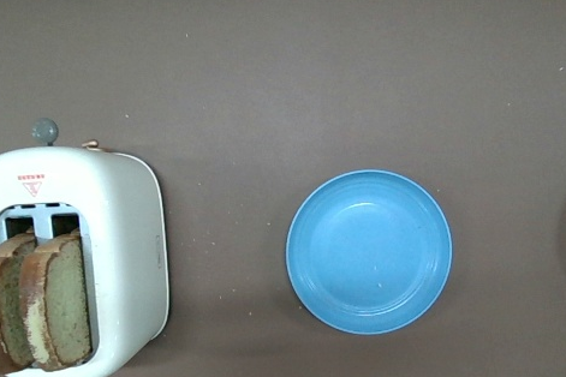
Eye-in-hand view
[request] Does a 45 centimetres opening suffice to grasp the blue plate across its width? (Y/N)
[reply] Y
